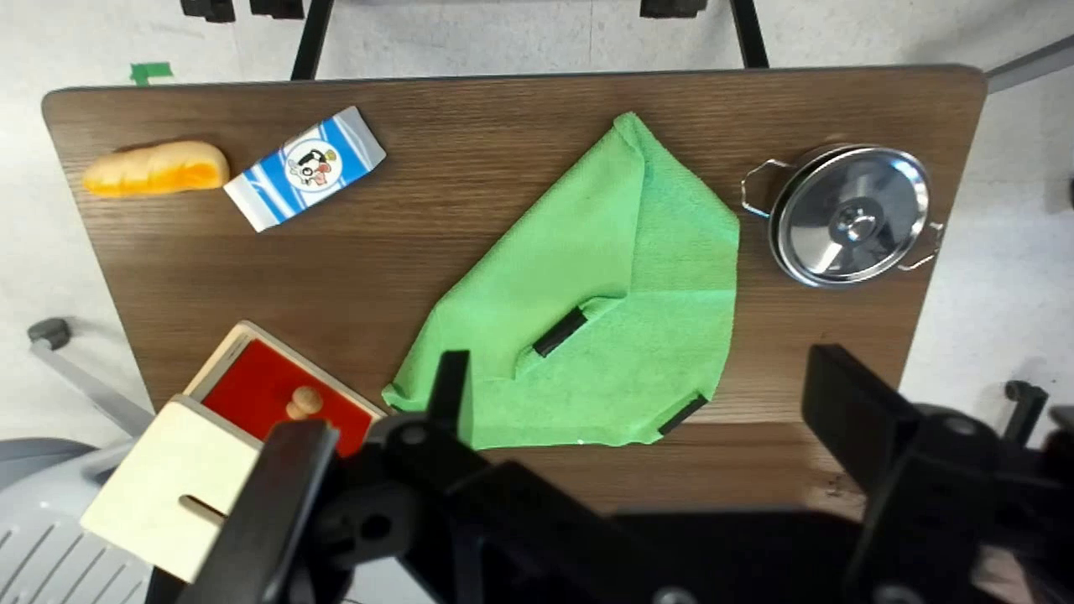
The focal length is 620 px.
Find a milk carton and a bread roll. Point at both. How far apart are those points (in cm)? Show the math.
Milk carton: pixel (306, 169), depth: about 39.4 cm
Bread roll: pixel (157, 169), depth: about 41.6 cm
Gap across the image: about 10.9 cm
Depth gap = 41.6 - 39.4 = 2.2 cm
Distance = sqrt(gap across the image^2 + depth gap^2) = sqrt(10.9^2 + 2.2^2) = 11.1 cm
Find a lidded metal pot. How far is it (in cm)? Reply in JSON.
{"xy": [856, 219], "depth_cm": 41.0}
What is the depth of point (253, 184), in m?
0.402
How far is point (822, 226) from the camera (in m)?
0.416
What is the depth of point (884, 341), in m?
0.489
